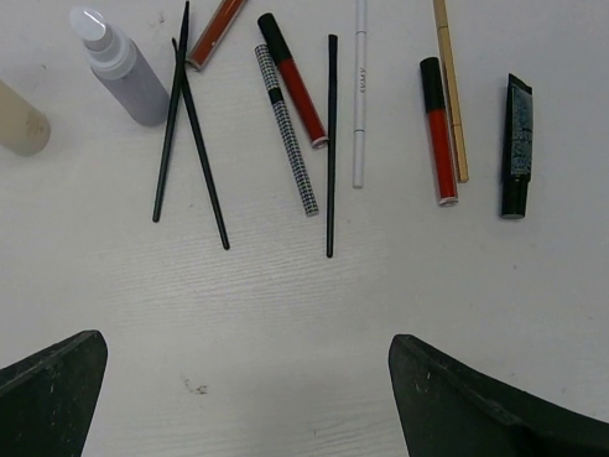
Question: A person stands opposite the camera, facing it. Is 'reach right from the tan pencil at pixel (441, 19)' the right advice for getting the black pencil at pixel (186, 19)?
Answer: yes

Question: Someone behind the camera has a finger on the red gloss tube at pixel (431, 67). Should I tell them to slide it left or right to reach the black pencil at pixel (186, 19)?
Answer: left

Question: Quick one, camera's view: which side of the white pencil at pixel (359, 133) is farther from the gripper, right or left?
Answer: right

